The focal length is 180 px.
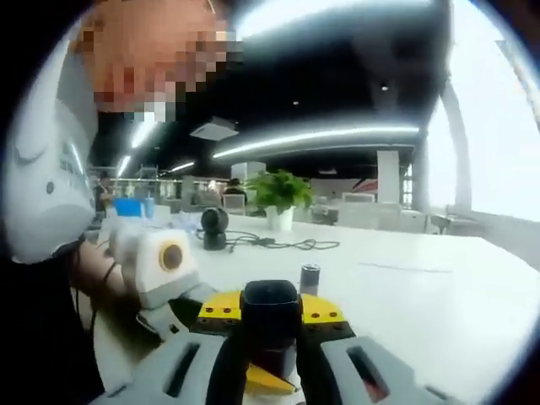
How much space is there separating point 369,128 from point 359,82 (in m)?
1.368

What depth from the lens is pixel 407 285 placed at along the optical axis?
11.19 inches

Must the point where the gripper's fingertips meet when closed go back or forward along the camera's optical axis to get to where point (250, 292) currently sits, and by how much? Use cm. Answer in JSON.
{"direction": "back", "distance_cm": 3.2}

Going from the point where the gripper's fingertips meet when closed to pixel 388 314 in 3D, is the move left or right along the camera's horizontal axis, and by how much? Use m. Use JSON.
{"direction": "right", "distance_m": 0.163}

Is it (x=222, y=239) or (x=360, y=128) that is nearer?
(x=222, y=239)

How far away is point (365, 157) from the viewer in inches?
178.73

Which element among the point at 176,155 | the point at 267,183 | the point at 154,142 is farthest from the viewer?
the point at 176,155

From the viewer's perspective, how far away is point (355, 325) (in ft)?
0.653

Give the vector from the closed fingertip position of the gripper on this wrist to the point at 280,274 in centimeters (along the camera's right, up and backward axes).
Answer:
(-0.6, -9.6, -26.5)

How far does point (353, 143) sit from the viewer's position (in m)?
4.122

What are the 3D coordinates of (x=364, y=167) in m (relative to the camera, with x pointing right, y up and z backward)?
(2.443, 1.173, -4.554)

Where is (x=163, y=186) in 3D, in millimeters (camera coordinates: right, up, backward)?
(-3436, 660, -4523)

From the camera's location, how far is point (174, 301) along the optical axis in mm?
135

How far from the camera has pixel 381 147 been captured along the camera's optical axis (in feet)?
13.257

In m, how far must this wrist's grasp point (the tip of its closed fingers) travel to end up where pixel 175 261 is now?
0.113

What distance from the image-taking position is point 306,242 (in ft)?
2.258

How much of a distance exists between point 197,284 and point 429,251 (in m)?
0.705

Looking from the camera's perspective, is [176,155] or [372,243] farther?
[176,155]

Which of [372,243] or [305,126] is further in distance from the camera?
[305,126]

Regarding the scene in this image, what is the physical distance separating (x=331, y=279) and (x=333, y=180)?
4914 millimetres

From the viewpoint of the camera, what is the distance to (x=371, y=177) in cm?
446.6

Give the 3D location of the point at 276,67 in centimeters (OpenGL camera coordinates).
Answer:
(-2.9, 195.5, -191.4)

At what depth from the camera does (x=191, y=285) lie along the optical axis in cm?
16.6

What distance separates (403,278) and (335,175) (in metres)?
4.930

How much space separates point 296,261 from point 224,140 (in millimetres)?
4662

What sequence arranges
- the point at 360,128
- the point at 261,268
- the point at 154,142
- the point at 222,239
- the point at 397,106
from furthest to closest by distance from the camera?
the point at 154,142
the point at 360,128
the point at 397,106
the point at 222,239
the point at 261,268

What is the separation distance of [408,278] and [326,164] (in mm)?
5009
